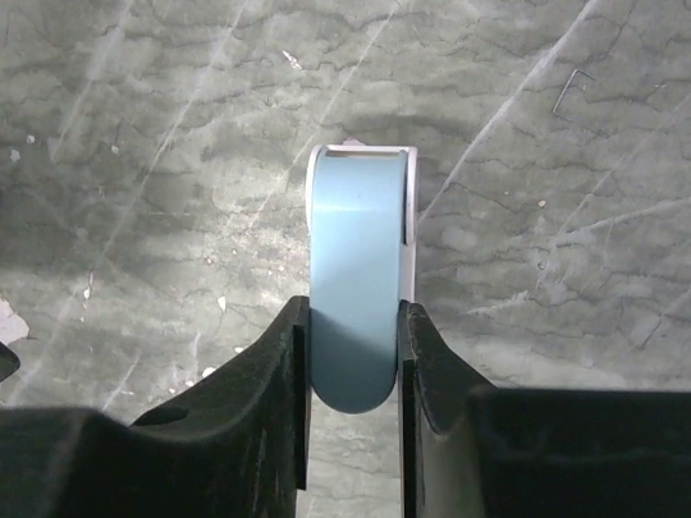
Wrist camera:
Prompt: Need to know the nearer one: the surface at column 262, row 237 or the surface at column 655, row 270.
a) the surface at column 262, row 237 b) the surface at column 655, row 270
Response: b

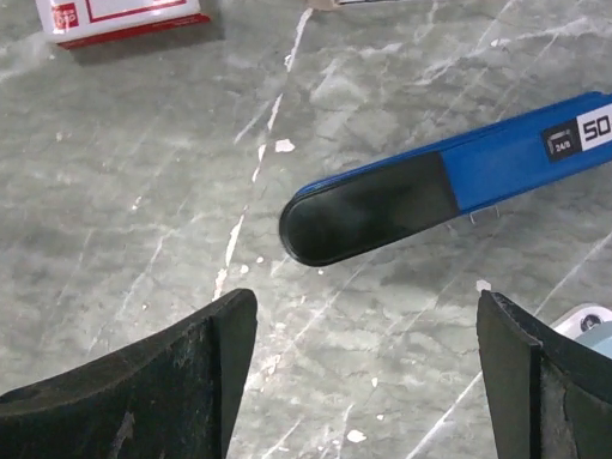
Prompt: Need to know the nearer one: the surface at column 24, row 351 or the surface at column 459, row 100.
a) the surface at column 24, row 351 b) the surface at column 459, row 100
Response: b

